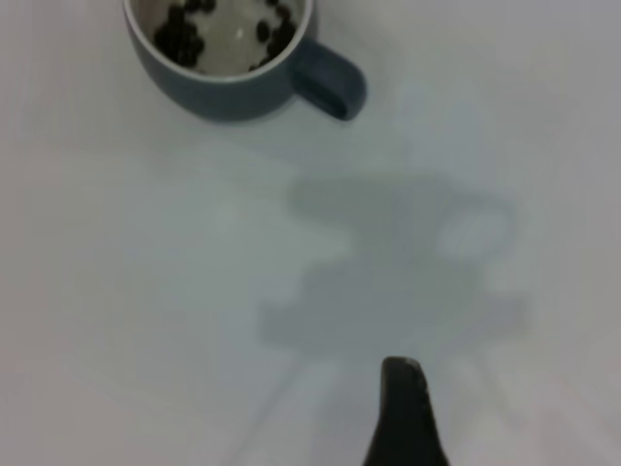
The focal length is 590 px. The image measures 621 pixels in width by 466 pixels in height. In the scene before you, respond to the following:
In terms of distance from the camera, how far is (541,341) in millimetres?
359

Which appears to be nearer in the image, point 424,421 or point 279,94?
point 424,421

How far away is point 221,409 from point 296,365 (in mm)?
50

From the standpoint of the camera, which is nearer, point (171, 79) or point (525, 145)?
point (171, 79)

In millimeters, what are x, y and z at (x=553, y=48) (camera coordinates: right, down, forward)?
(149, -114, 358)

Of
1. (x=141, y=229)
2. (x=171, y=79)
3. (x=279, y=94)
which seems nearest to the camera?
(x=171, y=79)

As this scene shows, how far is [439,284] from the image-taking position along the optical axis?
35.3 centimetres

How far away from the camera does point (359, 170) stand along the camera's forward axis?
1.141 ft

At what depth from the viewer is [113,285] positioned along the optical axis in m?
0.34

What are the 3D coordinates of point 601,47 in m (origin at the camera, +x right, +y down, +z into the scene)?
(0.179, -0.116, 0.360)

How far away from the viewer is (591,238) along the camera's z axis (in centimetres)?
36.1

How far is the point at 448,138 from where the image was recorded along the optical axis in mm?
352

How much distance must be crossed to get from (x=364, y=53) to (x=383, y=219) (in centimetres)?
9.8

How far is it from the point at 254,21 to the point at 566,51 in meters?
0.19

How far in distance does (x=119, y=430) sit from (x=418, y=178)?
0.742ft

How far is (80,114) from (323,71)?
5.62 inches

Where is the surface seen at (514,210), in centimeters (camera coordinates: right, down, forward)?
(12.6, -1.7, 35.6)

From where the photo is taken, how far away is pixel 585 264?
0.36 m

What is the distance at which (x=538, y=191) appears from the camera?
1.172 ft

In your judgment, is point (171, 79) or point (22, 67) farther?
point (22, 67)

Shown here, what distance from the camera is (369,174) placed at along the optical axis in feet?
1.14

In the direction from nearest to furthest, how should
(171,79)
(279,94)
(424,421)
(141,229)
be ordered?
1. (424,421)
2. (171,79)
3. (279,94)
4. (141,229)

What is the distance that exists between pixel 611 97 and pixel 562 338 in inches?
5.87
